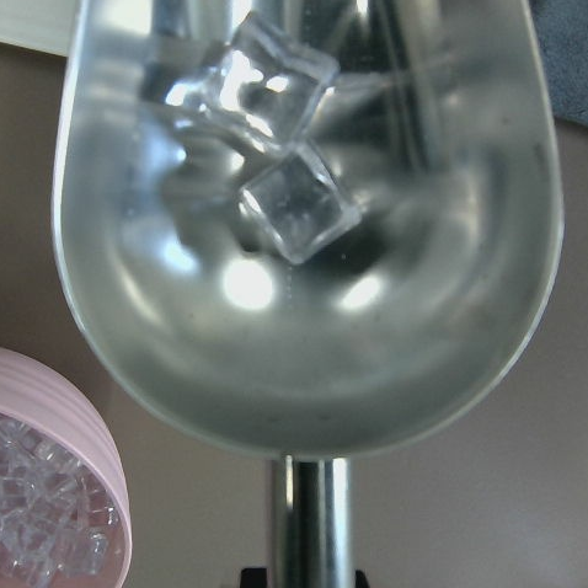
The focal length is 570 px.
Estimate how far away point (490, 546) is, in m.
0.463
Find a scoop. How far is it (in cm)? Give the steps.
Pixel: (393, 316)
Endpoints: (67, 292), (548, 292)
Size in the image = 548 - 67 = 481 px
True size ≈ 15.3 cm
Depth = focal length · true size / size in the image = 570 · 15.3 / 481 = 18.1 cm
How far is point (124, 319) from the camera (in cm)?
17.7
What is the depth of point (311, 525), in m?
0.114
